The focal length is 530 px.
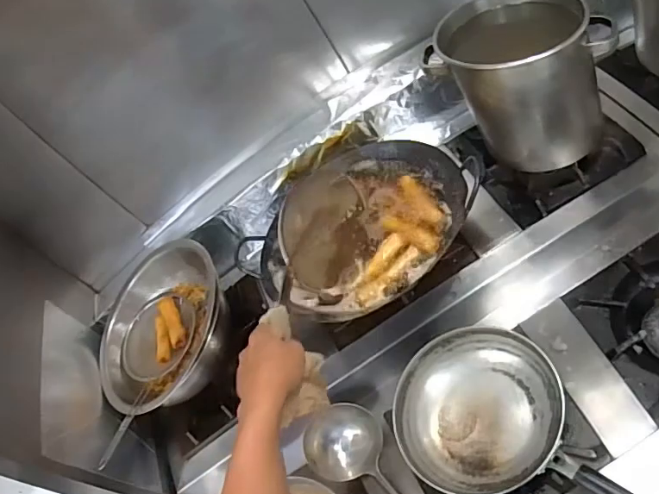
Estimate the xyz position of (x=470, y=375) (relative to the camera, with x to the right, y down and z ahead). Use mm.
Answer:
(242, 221, 874)

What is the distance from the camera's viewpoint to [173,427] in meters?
1.073

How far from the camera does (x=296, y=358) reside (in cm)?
62.0

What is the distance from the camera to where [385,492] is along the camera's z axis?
0.855 meters

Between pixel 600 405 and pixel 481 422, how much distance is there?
0.205m

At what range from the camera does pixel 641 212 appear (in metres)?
0.883

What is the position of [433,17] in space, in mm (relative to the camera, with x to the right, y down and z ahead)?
(207, -534, 1126)

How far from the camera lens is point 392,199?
97.9 cm

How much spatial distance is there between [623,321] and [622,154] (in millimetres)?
321

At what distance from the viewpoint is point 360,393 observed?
3.255 ft

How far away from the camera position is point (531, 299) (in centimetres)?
96.3

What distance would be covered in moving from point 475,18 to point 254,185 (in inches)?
21.21

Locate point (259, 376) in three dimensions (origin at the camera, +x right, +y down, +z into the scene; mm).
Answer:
(-81, 141, 581)

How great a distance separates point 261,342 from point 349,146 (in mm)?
579

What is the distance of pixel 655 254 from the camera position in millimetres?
853

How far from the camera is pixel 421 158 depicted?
1013 mm
